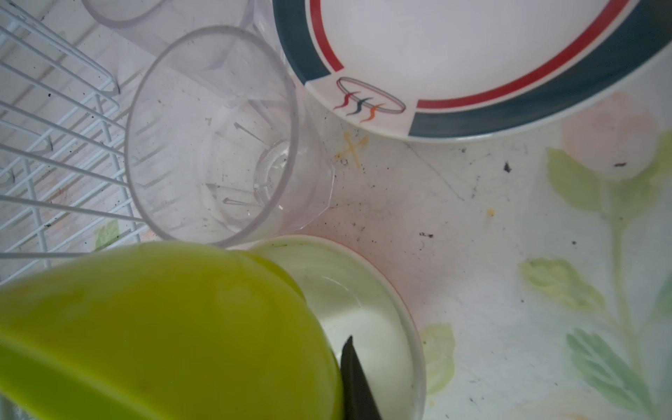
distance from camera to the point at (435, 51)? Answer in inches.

5.2

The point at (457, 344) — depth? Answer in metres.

0.146

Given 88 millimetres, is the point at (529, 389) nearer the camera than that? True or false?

false

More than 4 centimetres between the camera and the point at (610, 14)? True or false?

true

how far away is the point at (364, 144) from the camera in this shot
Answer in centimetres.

16.5

